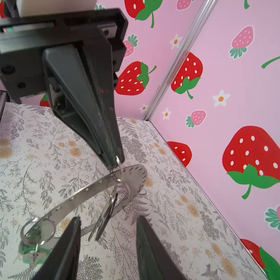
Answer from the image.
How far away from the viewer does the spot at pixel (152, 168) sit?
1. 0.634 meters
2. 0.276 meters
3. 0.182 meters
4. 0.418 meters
1
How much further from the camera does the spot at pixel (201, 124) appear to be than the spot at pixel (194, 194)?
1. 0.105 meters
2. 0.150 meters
1
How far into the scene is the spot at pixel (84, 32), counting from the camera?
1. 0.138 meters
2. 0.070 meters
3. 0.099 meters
3
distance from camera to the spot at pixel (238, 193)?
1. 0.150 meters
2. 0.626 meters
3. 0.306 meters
2
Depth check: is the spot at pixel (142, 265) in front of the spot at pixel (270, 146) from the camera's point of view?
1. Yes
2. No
1
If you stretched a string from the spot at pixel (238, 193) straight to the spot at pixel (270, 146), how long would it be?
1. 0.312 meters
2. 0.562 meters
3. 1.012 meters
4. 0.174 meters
4
